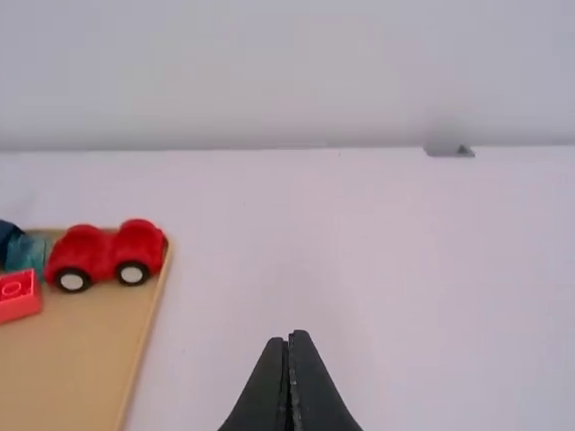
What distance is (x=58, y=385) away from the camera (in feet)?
0.875

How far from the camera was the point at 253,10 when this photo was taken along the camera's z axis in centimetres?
47.6

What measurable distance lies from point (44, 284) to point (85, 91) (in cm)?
30.1

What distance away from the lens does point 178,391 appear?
0.267 metres

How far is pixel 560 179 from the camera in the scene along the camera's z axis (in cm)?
49.2

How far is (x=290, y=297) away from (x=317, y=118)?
309 mm

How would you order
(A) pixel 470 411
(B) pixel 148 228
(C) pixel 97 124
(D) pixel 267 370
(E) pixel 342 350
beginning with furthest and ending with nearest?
(C) pixel 97 124 → (B) pixel 148 228 → (E) pixel 342 350 → (A) pixel 470 411 → (D) pixel 267 370

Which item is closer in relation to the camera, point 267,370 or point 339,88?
point 267,370

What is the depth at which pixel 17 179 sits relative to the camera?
48.3 cm

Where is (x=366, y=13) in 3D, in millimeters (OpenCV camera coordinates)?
(97, -250, 482)

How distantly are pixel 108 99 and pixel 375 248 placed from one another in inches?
16.09

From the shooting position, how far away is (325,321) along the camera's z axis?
31.5 cm

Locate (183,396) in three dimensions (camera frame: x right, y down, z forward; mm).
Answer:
(-70, 122, 264)

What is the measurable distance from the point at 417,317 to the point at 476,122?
0.374m

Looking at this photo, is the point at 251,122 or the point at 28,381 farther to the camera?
the point at 251,122

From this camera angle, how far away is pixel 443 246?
0.389 meters

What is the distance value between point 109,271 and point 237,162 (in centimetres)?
24.2

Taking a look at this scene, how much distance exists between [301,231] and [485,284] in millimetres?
178

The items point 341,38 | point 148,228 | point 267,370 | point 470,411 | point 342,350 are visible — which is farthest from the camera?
point 341,38

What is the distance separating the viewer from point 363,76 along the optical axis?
0.526 m

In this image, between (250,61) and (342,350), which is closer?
(342,350)

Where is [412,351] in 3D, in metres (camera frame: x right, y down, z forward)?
(0.093, 0.102, 0.293)

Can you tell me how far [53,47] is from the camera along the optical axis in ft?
1.612
